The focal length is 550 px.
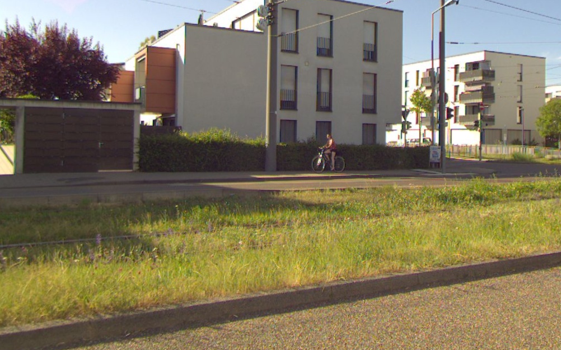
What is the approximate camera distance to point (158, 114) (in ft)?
99.0

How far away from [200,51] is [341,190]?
49.0 ft

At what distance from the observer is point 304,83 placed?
29.7 meters

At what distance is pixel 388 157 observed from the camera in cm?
2807

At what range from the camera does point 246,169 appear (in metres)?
22.7

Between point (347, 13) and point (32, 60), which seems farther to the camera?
point (347, 13)

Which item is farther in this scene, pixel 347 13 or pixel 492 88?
pixel 492 88

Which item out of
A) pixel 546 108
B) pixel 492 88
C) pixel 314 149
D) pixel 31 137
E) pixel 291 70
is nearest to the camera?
pixel 31 137

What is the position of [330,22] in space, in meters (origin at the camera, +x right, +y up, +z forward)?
(2.81, 8.19, 30.20)

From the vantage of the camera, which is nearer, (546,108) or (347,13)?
(347,13)

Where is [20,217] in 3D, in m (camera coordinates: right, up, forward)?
(-4.23, -0.65, 9.22)

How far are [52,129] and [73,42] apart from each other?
892 centimetres

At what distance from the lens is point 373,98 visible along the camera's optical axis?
3205 centimetres

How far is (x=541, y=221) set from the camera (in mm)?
7927

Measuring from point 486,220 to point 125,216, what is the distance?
19.7ft

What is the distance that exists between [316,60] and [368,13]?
4.65 metres

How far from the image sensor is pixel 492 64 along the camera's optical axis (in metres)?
73.5

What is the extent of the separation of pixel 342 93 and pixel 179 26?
983cm

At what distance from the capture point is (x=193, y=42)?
86.3 feet

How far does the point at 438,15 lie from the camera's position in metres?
32.2

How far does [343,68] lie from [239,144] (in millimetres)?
9889

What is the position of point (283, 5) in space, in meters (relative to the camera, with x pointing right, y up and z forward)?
(0.16, 8.72, 28.83)

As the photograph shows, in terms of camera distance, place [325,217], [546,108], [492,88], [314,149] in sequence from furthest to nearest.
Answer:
[492,88]
[546,108]
[314,149]
[325,217]
